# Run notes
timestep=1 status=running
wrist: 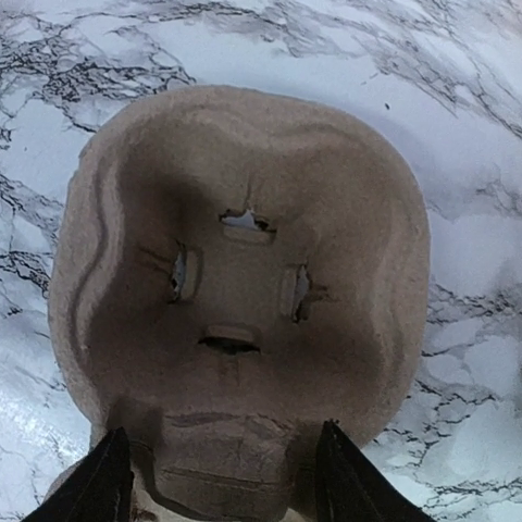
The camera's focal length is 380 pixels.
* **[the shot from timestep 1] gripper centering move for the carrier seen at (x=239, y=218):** right: 1 cm, then up: 4 cm
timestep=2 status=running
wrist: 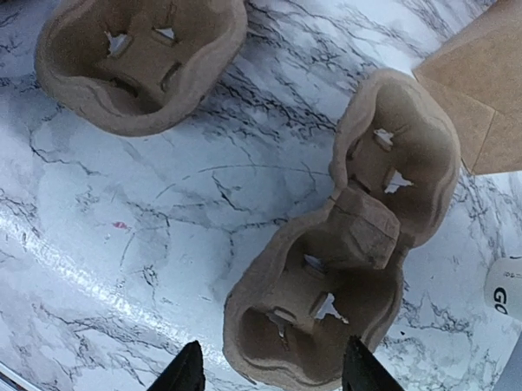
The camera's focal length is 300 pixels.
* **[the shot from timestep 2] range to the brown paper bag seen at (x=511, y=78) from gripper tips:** 23 cm
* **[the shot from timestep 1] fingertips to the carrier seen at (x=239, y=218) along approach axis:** 7 cm
